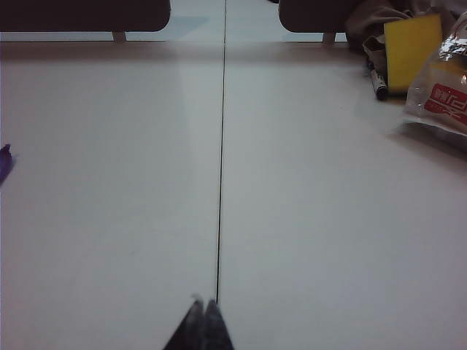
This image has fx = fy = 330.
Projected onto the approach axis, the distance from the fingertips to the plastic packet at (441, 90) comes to 11.0 inches.
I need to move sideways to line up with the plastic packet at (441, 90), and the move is 8.4 inches right.
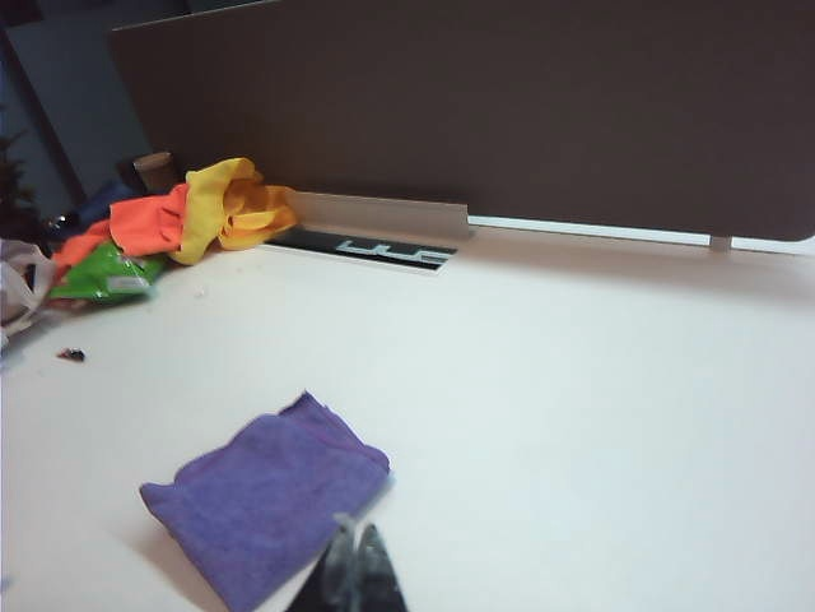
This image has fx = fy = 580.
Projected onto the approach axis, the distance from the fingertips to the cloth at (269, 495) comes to 10.2 inches.
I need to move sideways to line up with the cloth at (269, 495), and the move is 4.5 inches left.
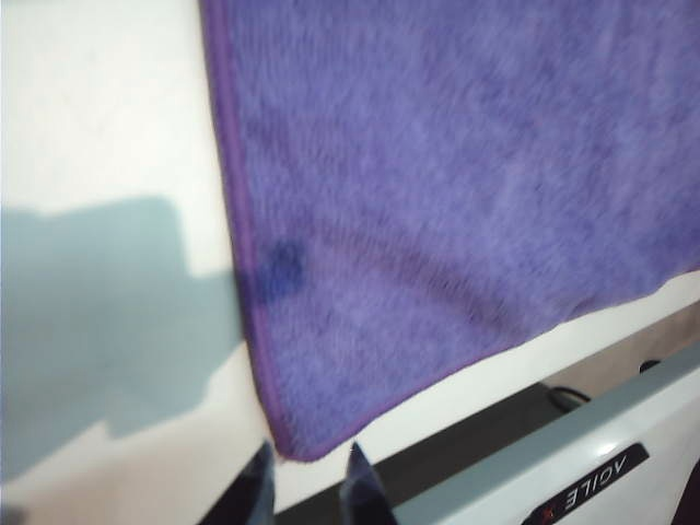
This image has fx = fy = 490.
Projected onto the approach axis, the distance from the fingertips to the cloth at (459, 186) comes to 3.7 inches.
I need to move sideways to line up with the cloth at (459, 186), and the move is 1.6 inches right.
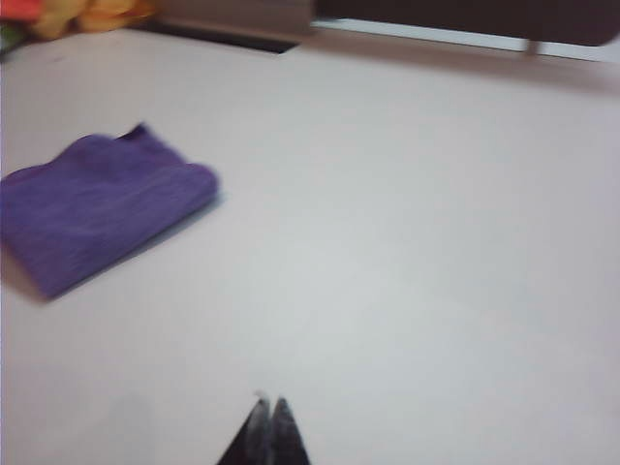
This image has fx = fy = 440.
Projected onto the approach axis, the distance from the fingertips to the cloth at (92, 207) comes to 9.5 inches.
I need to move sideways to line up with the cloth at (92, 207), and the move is 6.8 inches left.
